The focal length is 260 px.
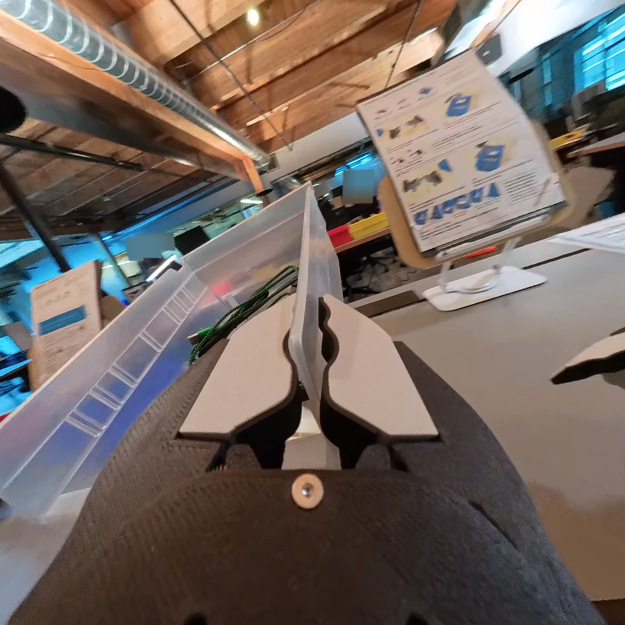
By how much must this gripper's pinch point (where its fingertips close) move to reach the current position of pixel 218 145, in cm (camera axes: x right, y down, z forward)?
(-178.5, -316.6, 482.5)

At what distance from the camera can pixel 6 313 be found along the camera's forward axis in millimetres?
4777

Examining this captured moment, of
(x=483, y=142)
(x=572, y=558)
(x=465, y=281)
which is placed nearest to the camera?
(x=572, y=558)

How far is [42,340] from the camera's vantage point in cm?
93.8

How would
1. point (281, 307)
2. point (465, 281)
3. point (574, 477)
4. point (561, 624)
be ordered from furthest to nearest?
point (465, 281)
point (574, 477)
point (281, 307)
point (561, 624)

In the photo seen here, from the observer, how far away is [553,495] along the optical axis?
0.790 feet

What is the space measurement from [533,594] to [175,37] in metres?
4.11

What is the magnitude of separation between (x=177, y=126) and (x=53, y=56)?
1849 mm

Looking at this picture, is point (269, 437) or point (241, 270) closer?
point (269, 437)

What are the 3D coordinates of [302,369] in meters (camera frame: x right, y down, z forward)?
(-0.004, 0.022, 0.102)

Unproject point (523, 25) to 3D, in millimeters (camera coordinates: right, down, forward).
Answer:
(3992, -5428, 4966)

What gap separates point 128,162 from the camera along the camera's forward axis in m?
4.64

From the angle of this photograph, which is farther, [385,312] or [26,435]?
[385,312]

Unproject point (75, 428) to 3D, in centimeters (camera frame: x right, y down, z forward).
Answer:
(-17.3, 8.4, 19.1)

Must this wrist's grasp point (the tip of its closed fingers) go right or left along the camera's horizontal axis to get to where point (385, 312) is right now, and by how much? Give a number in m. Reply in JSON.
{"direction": "right", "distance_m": 0.206}

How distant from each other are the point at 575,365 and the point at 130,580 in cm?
31.4

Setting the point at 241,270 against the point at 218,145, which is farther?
the point at 218,145

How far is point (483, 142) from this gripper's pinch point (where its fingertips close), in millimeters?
649

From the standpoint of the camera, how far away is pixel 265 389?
0.08m

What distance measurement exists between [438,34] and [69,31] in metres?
5.68

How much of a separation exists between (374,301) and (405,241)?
0.29 meters

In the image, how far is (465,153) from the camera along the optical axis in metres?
0.56

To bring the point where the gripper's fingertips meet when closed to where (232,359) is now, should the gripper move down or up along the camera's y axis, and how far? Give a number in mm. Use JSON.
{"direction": "down", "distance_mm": 24}

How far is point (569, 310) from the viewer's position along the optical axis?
0.46 metres

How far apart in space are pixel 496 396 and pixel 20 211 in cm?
176.5

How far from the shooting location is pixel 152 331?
27.5cm

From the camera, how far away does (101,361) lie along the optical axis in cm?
22.2
